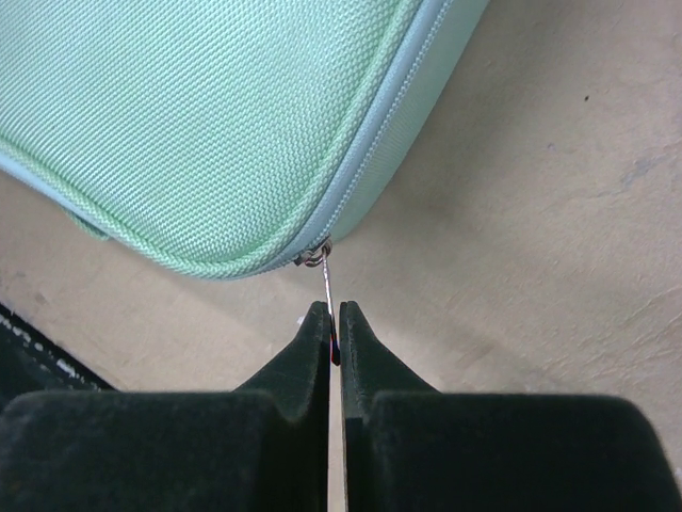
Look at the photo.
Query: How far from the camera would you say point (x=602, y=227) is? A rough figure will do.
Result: 19 cm.
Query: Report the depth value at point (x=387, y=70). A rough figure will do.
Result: 12 cm.
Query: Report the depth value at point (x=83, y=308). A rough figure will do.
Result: 26 cm.
